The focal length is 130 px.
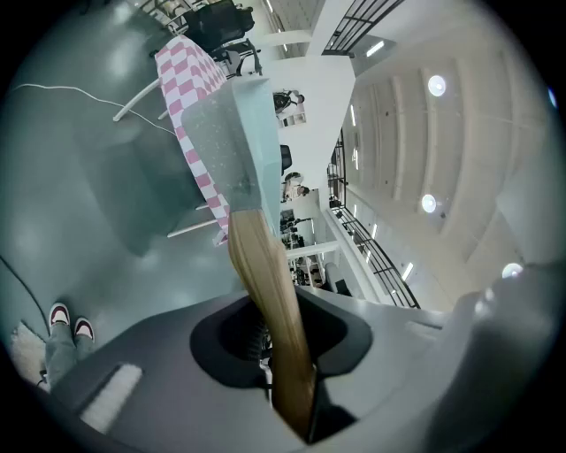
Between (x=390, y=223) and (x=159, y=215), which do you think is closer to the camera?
(x=159, y=215)

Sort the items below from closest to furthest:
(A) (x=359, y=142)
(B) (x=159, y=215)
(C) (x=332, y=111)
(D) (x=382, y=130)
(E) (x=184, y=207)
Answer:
(B) (x=159, y=215) → (E) (x=184, y=207) → (C) (x=332, y=111) → (D) (x=382, y=130) → (A) (x=359, y=142)

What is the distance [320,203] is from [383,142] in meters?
4.655

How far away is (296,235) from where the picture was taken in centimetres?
820.9

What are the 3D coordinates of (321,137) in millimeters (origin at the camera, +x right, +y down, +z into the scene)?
(1229, -2531, 3364)

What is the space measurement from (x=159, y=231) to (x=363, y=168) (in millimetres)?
9711

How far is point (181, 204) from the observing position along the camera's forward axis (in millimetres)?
1176

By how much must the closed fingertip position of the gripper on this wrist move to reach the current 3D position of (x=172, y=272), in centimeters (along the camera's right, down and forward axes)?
(-90.0, 34.7, 79.9)

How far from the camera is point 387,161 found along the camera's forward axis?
17.228 ft

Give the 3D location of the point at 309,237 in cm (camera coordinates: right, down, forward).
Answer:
(196.5, 78.9, 830.5)

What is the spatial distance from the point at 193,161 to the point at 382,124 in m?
8.143

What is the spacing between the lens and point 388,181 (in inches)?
220.39

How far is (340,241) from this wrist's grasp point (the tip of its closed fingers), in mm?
4975

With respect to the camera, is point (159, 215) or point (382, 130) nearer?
point (159, 215)

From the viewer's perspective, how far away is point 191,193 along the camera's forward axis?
1.358 m

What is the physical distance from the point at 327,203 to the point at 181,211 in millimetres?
6110

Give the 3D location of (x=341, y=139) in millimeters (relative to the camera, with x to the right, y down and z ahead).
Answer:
(2740, -3742, 4928)

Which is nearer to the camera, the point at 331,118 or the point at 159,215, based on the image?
the point at 159,215

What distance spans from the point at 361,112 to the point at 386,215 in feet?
19.252

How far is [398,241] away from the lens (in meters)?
4.822

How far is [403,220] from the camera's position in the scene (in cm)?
467.6

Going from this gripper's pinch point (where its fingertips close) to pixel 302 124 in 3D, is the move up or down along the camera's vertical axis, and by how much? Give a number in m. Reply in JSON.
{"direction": "up", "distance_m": 2.809}

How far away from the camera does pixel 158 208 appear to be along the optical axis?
0.871 m

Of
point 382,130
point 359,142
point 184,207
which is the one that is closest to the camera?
point 184,207

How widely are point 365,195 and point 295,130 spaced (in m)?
6.149

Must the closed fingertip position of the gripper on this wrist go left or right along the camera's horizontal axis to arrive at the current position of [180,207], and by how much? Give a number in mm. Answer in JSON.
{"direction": "left", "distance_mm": 983}

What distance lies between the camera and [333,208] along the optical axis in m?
6.601
